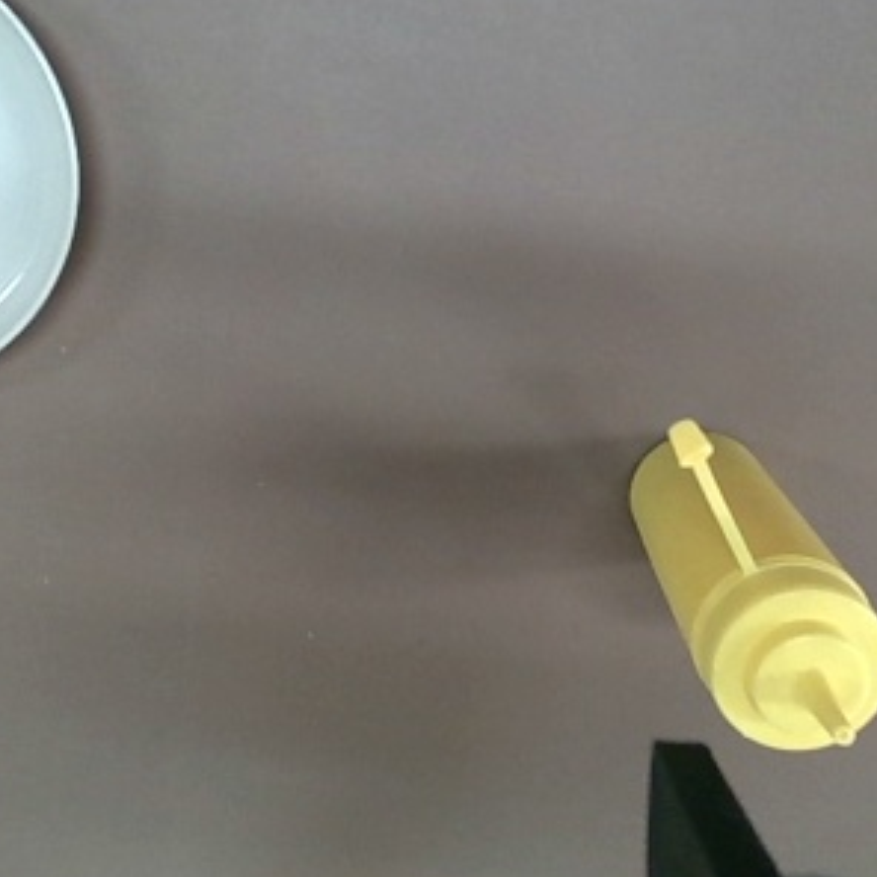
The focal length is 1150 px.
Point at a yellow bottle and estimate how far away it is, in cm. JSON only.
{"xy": [789, 644], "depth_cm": 37.7}
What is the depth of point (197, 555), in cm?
55.7
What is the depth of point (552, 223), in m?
0.512
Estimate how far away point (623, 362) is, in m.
0.527
